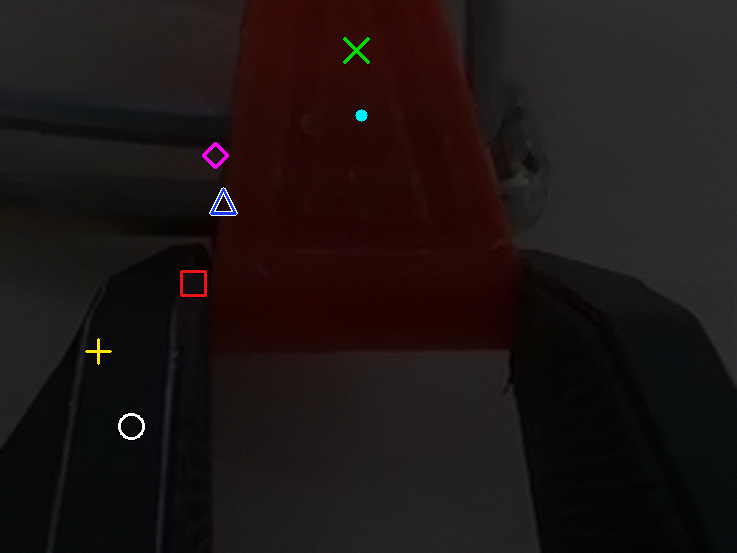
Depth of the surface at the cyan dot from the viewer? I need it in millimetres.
98
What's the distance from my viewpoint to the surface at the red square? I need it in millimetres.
86
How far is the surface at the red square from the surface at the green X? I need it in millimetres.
30
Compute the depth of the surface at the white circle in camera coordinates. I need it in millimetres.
67
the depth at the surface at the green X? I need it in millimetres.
102
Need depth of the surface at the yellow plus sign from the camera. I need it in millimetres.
75
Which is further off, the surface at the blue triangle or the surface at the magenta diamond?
surface at the magenta diamond
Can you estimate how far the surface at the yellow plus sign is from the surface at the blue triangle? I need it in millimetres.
23
